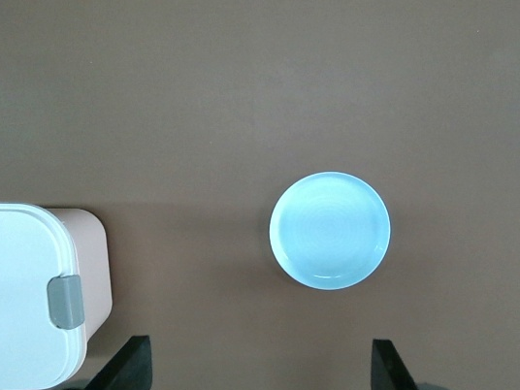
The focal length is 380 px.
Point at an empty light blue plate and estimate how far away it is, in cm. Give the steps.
Position in the image: (332, 232)
Endpoints: (269, 230), (390, 230)
Apparent size = 390 − 269 = 121 px
True size ≈ 18.6 cm
Depth = focal length × true size / apparent size = 380 × 18.6 / 121 = 58.4 cm
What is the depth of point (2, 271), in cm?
44.4
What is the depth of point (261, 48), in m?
0.549
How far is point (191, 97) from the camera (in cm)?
56.1
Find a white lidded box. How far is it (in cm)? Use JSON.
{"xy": [16, 286], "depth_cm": 44.7}
